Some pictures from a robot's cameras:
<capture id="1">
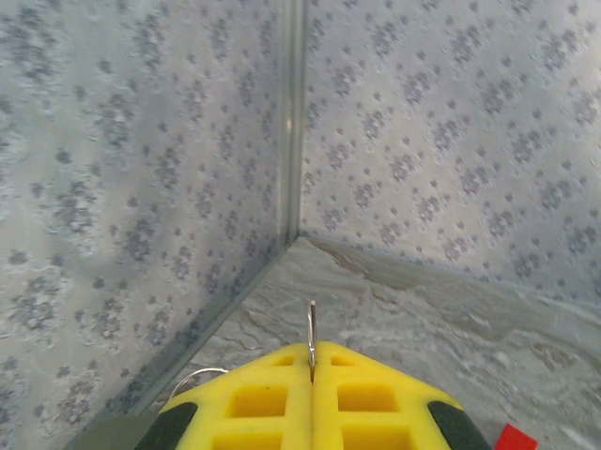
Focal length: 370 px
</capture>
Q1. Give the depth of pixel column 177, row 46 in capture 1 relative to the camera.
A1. 0.386 metres

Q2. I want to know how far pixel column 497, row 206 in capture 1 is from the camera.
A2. 0.594 metres

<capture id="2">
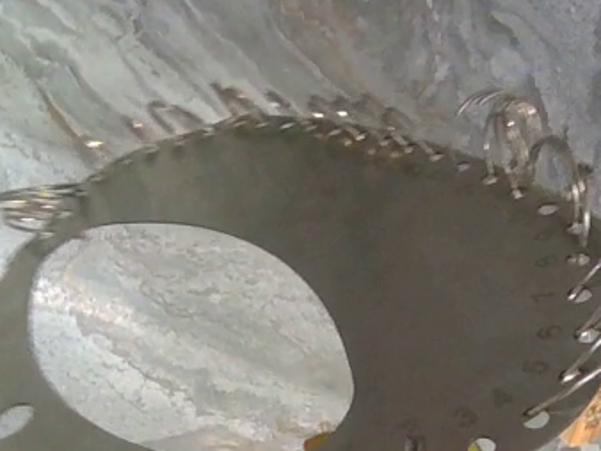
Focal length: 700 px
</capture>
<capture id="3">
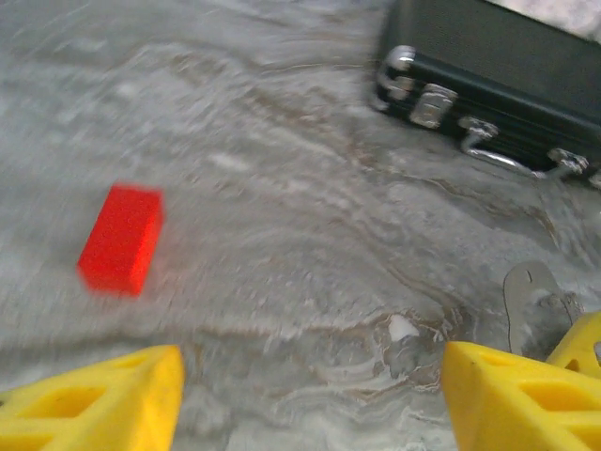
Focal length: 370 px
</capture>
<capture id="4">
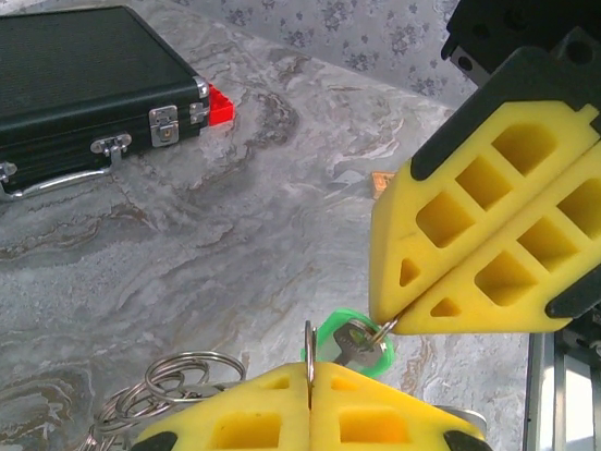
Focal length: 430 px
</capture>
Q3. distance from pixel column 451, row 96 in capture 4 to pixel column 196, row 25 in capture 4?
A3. 0.408 metres

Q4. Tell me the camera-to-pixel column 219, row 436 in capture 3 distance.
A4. 0.192 metres

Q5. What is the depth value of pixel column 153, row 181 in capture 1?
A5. 0.399 metres

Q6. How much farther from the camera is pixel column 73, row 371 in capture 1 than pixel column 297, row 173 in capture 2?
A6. 0.072 metres

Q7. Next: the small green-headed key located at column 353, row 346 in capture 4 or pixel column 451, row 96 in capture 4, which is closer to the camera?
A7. the small green-headed key located at column 353, row 346 in capture 4

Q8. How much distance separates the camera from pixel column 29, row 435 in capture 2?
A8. 0.287 metres

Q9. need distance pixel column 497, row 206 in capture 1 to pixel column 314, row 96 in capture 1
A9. 0.355 metres

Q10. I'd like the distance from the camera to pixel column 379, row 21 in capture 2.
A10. 0.278 metres

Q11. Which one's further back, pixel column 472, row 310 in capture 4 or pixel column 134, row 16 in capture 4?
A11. pixel column 134, row 16 in capture 4

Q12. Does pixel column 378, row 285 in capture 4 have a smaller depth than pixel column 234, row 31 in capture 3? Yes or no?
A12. yes

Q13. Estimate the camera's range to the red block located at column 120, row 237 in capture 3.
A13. 0.204 metres

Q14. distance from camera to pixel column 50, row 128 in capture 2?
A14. 0.245 metres

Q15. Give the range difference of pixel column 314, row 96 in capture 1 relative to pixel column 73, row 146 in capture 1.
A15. 0.334 metres

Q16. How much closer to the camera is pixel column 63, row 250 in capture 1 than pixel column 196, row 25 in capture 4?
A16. 0.322 metres

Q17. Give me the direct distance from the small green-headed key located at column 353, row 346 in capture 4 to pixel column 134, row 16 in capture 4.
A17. 0.505 metres

